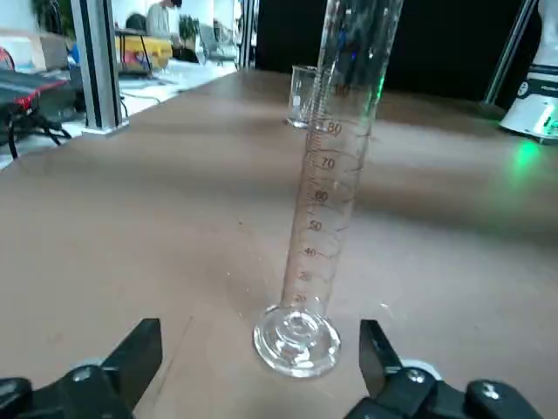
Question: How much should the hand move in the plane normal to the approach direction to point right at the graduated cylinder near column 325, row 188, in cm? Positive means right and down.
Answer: [3, -6]

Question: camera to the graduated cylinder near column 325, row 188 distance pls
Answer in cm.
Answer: 17

